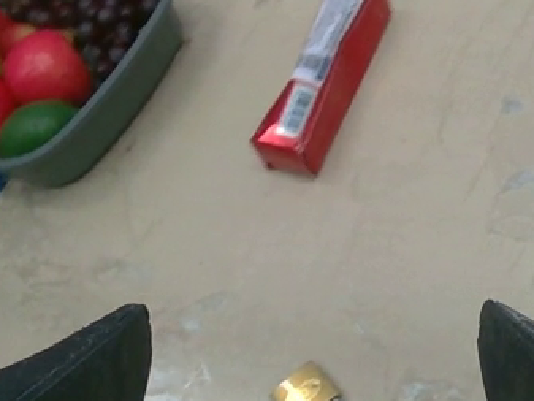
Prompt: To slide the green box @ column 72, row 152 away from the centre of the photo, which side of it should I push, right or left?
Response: Right.

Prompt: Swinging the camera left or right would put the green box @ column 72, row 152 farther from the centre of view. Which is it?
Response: Right.

